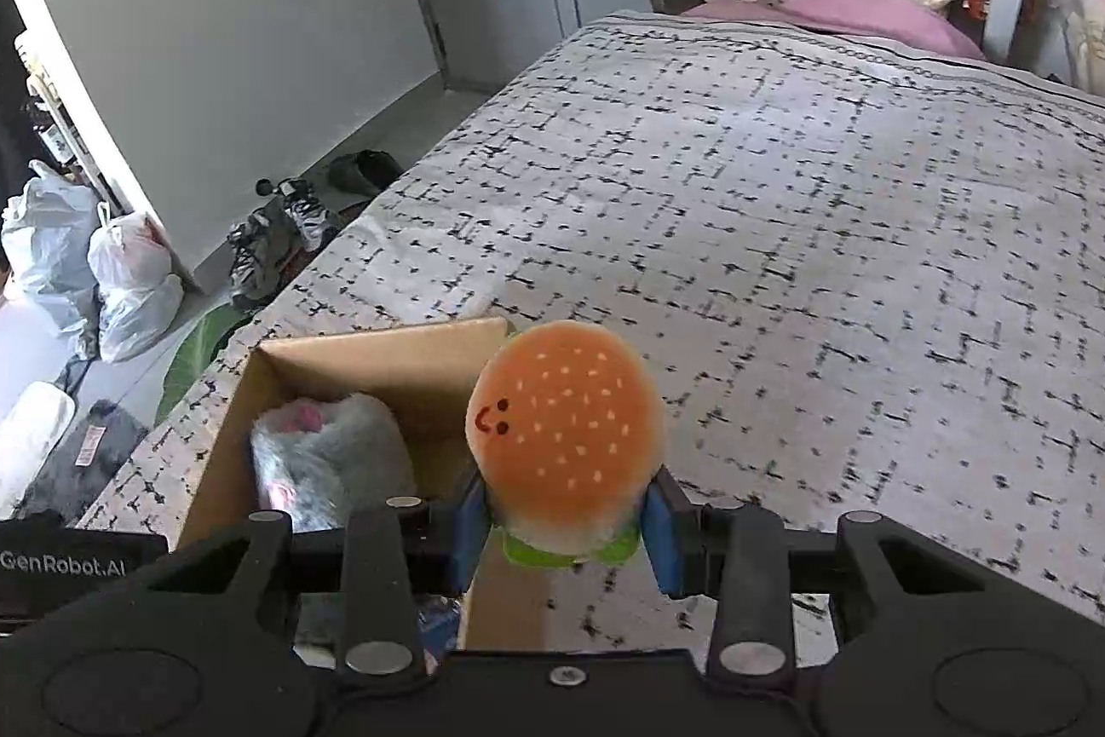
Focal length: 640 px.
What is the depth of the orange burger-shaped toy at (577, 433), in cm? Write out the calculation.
Physical size ≈ 3.6 cm
Edge pixels: (482, 471), (661, 401)
Apparent size = √((661 − 482)² + (471 − 401)²) = 192 px
Distance = focal length × physical size / apparent size = 640 × 3.6 / 192 = 12.0 cm
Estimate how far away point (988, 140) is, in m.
0.440
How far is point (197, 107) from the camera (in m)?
1.142
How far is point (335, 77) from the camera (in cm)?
143.0
